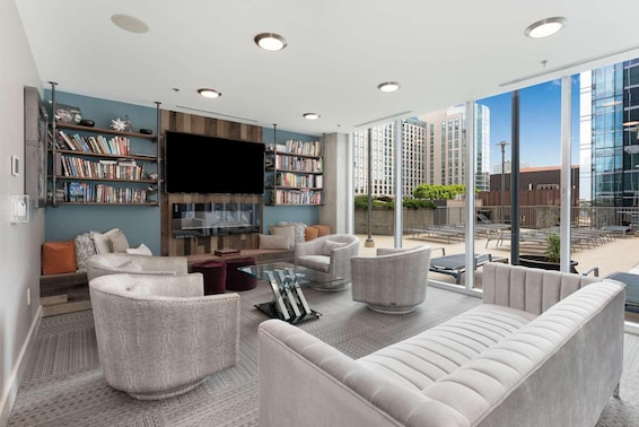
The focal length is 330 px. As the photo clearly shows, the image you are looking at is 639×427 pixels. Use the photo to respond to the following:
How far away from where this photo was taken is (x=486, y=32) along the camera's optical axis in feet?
8.76

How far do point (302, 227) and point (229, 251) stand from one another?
4.88 feet

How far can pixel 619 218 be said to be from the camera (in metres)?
3.74

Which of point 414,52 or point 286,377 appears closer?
point 286,377

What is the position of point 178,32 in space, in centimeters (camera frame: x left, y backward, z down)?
(117, -280, -152)

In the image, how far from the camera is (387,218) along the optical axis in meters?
6.43

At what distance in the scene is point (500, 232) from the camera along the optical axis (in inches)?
180

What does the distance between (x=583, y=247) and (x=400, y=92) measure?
2890mm

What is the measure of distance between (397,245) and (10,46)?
17.3 ft

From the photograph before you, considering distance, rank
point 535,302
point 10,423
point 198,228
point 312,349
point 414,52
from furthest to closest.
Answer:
point 198,228
point 414,52
point 535,302
point 10,423
point 312,349

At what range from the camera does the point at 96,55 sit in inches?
130

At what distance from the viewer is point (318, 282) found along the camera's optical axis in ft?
14.9

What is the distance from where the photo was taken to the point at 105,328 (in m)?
2.13

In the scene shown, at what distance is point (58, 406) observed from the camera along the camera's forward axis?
85.7 inches

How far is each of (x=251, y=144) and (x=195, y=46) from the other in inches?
116

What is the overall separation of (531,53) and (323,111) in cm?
289

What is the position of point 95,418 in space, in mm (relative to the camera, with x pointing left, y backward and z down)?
(1331, -2047, 1219)

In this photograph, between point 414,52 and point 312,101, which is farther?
point 312,101

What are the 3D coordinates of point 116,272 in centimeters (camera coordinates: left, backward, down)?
(171, -288, 50)

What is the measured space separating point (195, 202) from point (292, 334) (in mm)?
4693

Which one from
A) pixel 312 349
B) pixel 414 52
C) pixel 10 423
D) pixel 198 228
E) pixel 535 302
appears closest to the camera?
pixel 312 349

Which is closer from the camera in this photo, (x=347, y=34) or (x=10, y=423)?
(x=10, y=423)

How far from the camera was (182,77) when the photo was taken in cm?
385
